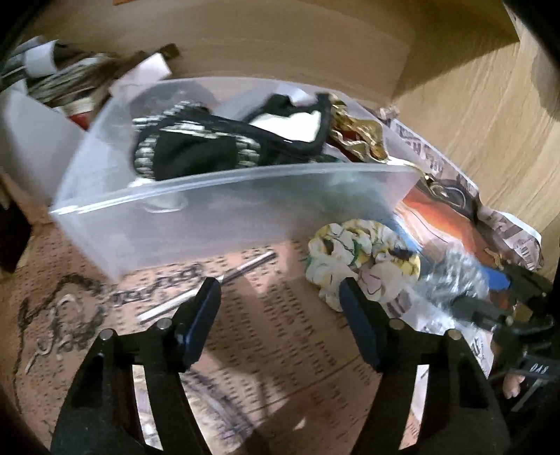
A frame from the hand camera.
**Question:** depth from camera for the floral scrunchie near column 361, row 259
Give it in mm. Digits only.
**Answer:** 140

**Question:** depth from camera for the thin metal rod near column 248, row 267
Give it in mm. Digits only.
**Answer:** 142

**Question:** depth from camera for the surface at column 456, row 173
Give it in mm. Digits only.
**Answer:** 276

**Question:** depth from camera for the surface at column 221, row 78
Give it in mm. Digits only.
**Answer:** 171

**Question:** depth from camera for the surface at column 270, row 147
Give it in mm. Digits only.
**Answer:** 89

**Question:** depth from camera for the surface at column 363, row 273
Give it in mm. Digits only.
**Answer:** 133

